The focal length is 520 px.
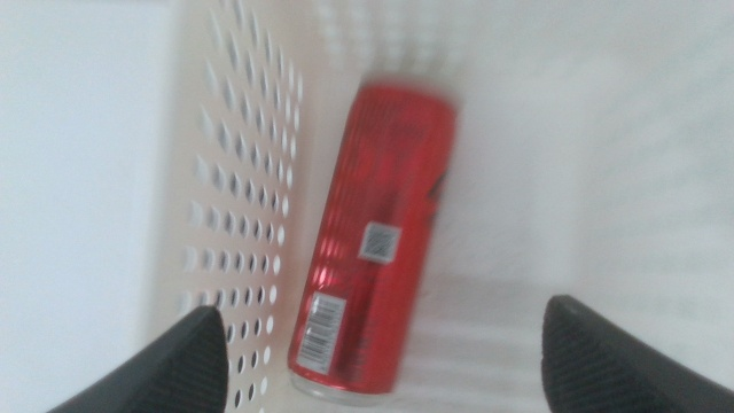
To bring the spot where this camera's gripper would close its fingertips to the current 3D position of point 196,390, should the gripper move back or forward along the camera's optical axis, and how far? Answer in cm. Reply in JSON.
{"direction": "back", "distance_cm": 2.0}

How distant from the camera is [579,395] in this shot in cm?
10.2

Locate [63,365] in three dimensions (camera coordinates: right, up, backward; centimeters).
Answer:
(-16.7, -8.7, -28.7)

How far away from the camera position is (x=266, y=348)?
0.826 ft

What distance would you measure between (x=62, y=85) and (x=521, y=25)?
247mm

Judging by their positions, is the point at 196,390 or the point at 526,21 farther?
the point at 526,21

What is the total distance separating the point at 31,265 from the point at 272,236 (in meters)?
0.15

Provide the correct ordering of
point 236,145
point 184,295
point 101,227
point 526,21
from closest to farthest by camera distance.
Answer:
point 184,295, point 236,145, point 526,21, point 101,227

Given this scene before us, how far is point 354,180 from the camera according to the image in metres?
0.23

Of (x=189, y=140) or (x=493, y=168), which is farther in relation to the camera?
(x=493, y=168)

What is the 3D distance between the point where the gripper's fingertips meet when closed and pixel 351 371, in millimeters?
109

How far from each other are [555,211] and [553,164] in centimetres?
2.4

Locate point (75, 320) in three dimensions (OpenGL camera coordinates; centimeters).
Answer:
(-16.1, -6.3, -28.8)

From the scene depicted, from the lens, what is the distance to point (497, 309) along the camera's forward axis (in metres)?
0.26

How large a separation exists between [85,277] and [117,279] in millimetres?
19

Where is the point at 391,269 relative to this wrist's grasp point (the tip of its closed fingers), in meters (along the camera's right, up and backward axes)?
(0.007, 0.004, -0.106)

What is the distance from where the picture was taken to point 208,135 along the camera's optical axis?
19.5cm

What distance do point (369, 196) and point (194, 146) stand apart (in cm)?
7.7

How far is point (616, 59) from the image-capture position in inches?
10.65

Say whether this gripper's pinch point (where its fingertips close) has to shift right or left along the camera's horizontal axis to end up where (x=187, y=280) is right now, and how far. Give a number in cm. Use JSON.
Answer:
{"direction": "left", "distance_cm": 6.8}

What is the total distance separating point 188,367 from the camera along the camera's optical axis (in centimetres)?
9.6

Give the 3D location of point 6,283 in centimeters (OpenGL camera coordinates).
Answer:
(-20.3, -4.3, -29.3)

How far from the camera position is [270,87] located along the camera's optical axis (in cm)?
23.9

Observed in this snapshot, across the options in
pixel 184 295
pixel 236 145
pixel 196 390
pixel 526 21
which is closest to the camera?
pixel 196 390

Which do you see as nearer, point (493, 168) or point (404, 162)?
point (404, 162)

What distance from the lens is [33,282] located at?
291 millimetres

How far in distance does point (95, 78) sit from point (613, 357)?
0.961 feet
